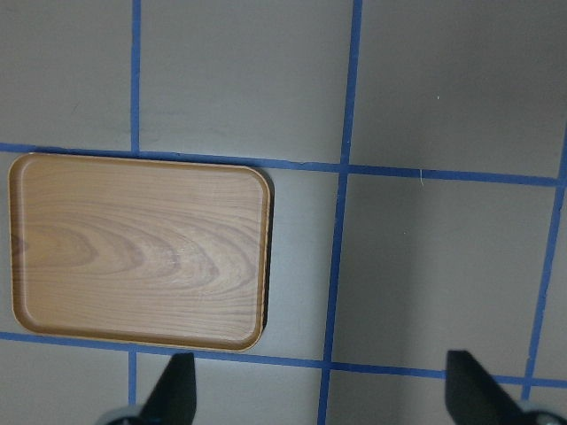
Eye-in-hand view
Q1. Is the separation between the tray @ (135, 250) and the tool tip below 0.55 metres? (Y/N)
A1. Y

